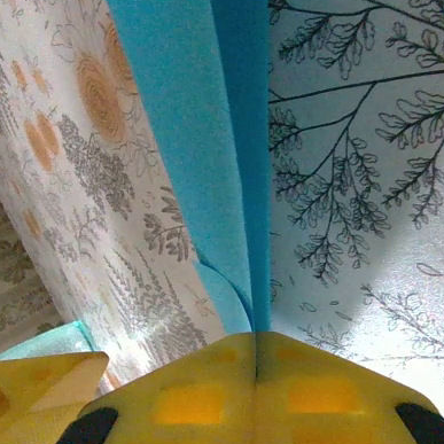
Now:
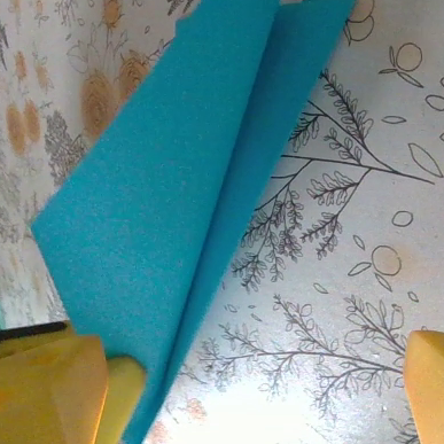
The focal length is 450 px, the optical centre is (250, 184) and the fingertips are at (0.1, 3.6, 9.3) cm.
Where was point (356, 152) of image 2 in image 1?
out of view
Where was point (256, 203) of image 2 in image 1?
[307, 167]
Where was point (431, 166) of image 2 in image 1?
out of view
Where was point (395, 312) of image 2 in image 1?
out of view
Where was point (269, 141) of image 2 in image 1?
[303, 76]
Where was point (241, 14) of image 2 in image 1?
out of view
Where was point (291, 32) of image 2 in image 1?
out of view
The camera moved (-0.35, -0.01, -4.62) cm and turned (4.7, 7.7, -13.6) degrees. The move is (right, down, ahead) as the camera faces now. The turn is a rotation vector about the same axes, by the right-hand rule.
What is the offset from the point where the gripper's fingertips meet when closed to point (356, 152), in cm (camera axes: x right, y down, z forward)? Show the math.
Same point in image 1: out of view, so can't triangulate
Depth by eye ~ 12.6 cm
Right of the camera = (x - centre x) * depth / focal length = (356 - 250) * 12.6 / 450 = 3.0 cm
Down from the camera = (y - centre y) * depth / focal length = (152 - 184) * 12.6 / 450 = -0.9 cm
From the fingertips = (right, down, depth) - fingertips = (3.0, -0.9, 12.6) - (0.1, 3.6, 9.3) = (2.9, -4.5, 3.3) cm
Is that point where the fingertips would close? no
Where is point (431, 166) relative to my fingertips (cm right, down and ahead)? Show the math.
Same point in image 1: out of view, so can't triangulate
Depth by eye ~ 11.1 cm
Right of the camera = (x - centre x) * depth / focal length = (431 - 250) * 11.1 / 450 = 4.5 cm
Down from the camera = (y - centre y) * depth / focal length = (166 - 184) * 11.1 / 450 = -0.4 cm
From the fingertips = (right, down, depth) - fingertips = (4.5, -0.4, 11.1) - (0.1, 3.6, 9.3) = (4.4, -4.0, 1.8) cm
Is that point where the fingertips would close? no
